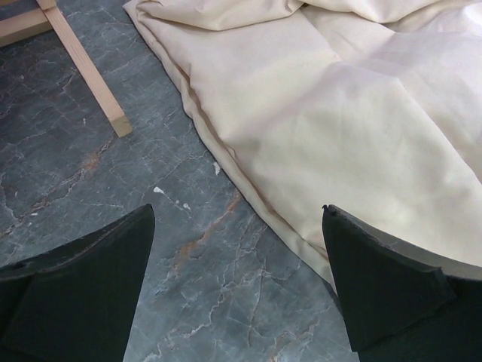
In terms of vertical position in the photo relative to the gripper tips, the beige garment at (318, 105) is further up.
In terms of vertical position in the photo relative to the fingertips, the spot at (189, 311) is further down.
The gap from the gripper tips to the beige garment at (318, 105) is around 0.092 m.
